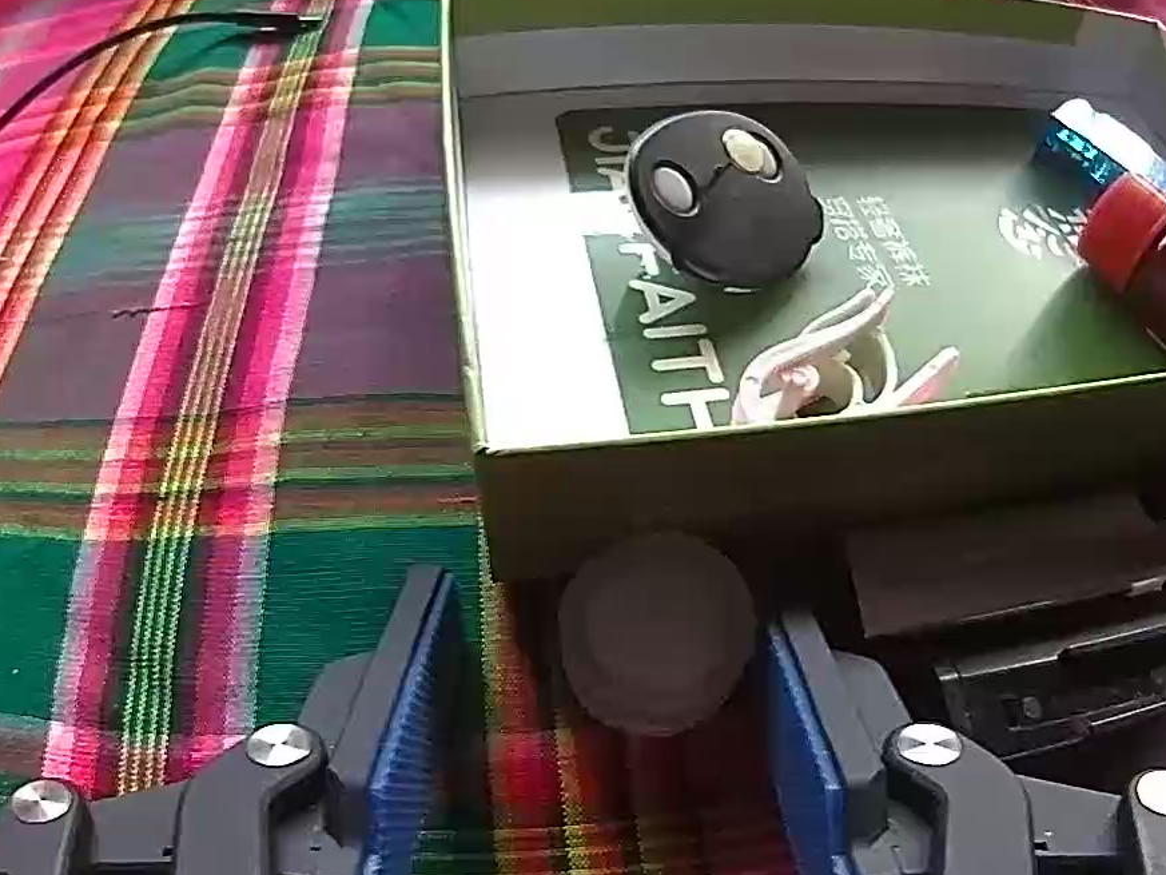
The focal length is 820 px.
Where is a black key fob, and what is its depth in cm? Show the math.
Pixel: (719, 187)
Edges: (670, 117), (779, 280)
Size in the image = √((779 − 670)² + (280 − 117)²) = 196 px
True size ≈ 4.1 cm
Distance from the camera = focal length × true size / size in the image = 820 × 4.1 / 196 = 17.2 cm
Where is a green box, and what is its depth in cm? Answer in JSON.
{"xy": [1067, 404], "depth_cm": 11.3}
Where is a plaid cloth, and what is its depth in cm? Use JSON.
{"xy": [66, 489], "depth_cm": 13.6}
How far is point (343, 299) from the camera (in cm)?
16.9
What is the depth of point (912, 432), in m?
0.111
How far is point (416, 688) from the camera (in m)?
0.092
